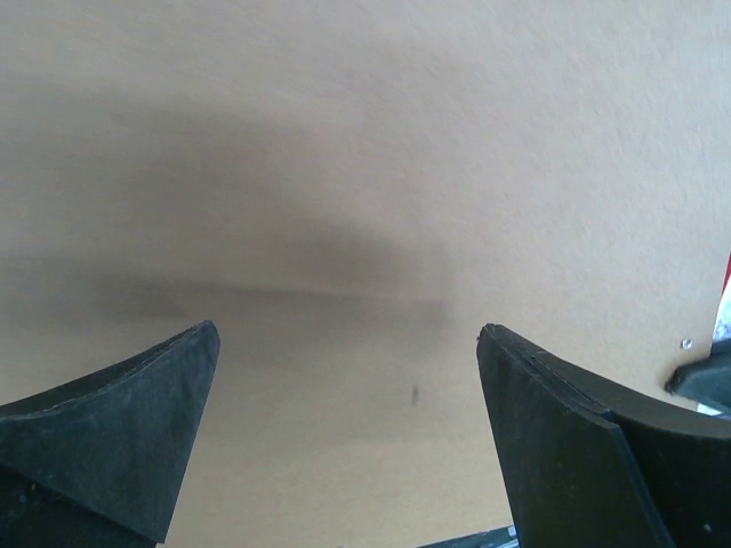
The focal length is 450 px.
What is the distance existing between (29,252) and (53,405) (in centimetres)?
10.7

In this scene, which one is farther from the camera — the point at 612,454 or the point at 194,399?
the point at 194,399

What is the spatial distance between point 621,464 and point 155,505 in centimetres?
9.9

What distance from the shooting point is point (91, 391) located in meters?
0.088

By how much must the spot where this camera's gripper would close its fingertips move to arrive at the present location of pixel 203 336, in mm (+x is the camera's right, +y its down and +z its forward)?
(-44, -2, -14)

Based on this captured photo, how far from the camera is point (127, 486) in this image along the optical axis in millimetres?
92

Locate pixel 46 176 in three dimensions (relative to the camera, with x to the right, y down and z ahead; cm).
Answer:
(-11.3, -3.6, 15.5)

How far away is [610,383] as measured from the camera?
0.305 feet

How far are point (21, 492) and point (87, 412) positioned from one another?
0.054 ft

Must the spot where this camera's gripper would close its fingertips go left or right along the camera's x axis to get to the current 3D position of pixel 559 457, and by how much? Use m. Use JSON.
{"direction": "right", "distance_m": 0.044}

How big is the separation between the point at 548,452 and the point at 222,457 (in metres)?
0.142

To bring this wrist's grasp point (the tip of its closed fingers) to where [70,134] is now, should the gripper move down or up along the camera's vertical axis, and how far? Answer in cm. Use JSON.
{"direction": "up", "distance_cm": 7.0}

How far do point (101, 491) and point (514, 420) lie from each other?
9.2 centimetres

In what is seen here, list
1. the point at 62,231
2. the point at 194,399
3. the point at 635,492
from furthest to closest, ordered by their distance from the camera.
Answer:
the point at 62,231 > the point at 194,399 > the point at 635,492

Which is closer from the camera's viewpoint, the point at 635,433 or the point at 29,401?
the point at 635,433

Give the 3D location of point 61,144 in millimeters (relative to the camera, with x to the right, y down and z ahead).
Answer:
(-108, -47, 155)

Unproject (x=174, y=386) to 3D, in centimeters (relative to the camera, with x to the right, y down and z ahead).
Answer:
(-5.0, 2.7, 11.3)

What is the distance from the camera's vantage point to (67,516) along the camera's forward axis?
0.242 ft

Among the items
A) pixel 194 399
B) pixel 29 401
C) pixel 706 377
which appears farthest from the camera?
pixel 706 377

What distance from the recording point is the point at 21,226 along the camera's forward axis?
6.14 inches

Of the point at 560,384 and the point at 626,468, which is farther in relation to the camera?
the point at 560,384

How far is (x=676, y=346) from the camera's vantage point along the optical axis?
210 mm

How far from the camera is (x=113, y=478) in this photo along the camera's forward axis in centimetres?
8.7

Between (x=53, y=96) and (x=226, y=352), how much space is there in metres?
0.106

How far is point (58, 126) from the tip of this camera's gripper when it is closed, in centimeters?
12.4

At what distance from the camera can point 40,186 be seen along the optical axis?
156mm

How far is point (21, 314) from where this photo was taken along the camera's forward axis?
16.3cm
